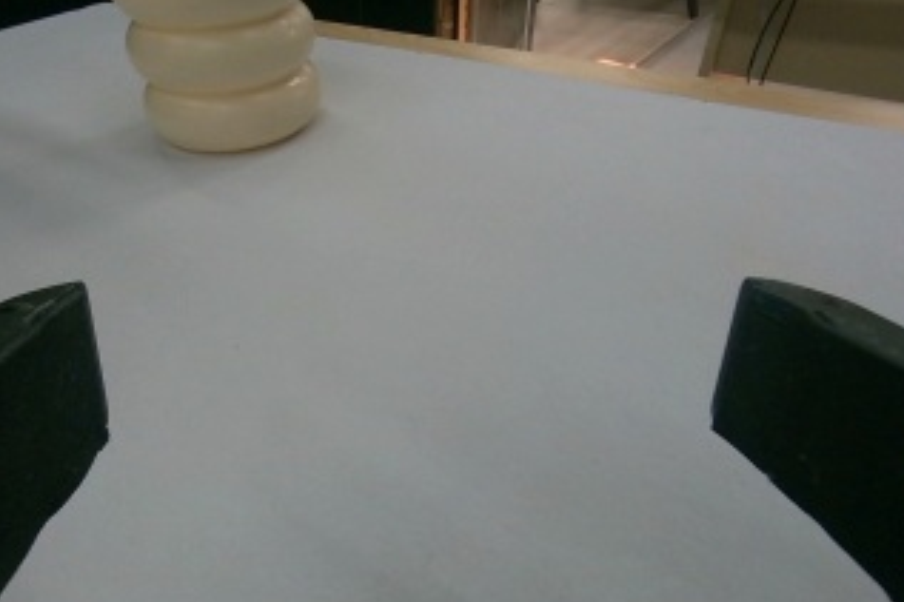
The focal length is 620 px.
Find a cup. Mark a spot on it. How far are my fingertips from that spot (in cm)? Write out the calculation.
Where the fingertips would meet: pixel (413, 349), depth: about 11.2 cm
Cup: pixel (221, 61), depth: about 30.9 cm
Forward = object depth - fingertip depth = 30.9 - 11.2 = 19.7 cm
Right of the fingertips: about -8.0 cm
Down from the fingertips: about -13.2 cm
Straight-line distance = sqrt(forward^2 + right^2 + down^2) = sqrt(19.7^2 + (-8.0)^2 + (-13.2)^2) = 25.0 cm
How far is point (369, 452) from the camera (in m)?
0.180
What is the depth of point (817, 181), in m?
0.283
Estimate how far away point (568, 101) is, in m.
0.375
